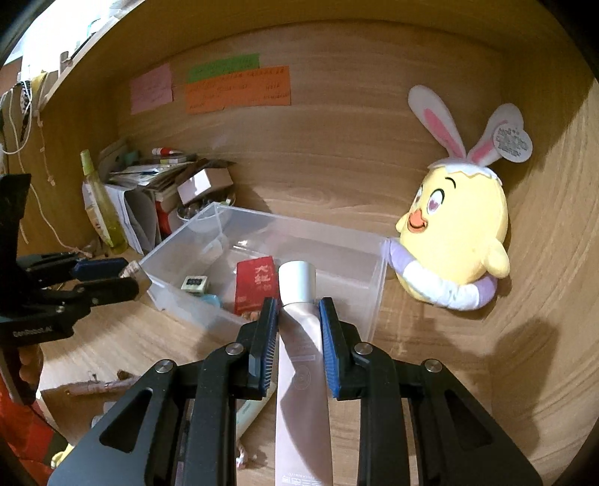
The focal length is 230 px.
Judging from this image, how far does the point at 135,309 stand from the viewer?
0.267 metres

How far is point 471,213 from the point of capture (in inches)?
6.87

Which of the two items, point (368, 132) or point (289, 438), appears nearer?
point (289, 438)

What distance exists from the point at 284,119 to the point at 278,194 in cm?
13.3

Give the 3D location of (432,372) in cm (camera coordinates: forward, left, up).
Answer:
(6.1, -4.7, -4.3)

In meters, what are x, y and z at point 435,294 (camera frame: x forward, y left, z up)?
(0.189, -0.133, -0.044)

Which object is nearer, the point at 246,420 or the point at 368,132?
the point at 246,420

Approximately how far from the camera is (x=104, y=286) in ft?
0.398

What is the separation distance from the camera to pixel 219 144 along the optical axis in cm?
37.1

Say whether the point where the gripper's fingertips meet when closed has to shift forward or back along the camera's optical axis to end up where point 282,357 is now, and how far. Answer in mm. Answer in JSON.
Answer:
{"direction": "back", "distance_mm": 27}

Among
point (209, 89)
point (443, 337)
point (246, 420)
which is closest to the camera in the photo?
point (246, 420)

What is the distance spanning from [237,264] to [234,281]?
0.100 feet

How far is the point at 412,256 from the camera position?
0.220 m

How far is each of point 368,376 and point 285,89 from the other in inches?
13.97

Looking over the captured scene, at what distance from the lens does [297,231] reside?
0.300m

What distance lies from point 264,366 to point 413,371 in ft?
0.176

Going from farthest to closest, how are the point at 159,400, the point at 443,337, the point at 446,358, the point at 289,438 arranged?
1. the point at 443,337
2. the point at 446,358
3. the point at 289,438
4. the point at 159,400

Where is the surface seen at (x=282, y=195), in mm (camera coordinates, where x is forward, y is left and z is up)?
(396, 23, 92)

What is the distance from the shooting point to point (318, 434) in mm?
77

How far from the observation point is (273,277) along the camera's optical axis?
30.0 cm

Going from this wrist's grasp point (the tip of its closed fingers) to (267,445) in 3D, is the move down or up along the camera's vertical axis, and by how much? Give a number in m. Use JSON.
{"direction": "down", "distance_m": 0.138}

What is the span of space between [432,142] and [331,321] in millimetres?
302

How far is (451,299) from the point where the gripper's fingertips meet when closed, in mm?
156

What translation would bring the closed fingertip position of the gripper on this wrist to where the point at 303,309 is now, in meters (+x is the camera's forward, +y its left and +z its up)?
(-0.018, -0.003, 0.006)

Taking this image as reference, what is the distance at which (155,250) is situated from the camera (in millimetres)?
246

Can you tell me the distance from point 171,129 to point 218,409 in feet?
1.601

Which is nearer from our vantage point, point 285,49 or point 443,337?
point 443,337
